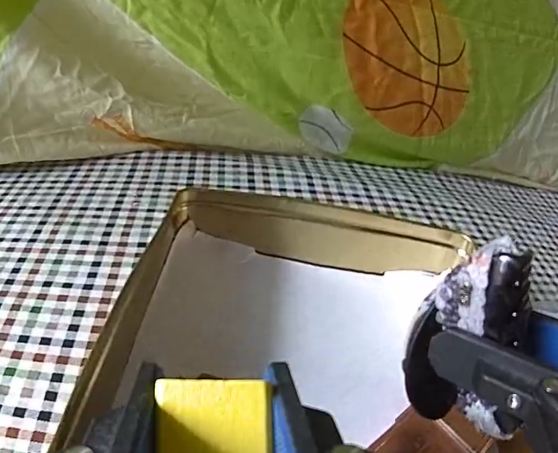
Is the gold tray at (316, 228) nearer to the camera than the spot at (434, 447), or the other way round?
The spot at (434, 447)
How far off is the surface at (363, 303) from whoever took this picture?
266 mm
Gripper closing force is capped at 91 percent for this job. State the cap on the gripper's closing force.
The closing force is capped at 91 percent.
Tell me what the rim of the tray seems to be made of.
The rim looks like gold-coloured metal.
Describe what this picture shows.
A gripper holds a yellow block over a gold-rimmed tray with a white lining, on a checked surface with a green and cream ball-patterned fabric behind it.
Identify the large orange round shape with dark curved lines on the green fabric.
It is a picture of a basketball.
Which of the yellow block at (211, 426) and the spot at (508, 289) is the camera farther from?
The spot at (508, 289)
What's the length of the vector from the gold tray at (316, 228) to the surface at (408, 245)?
64 mm
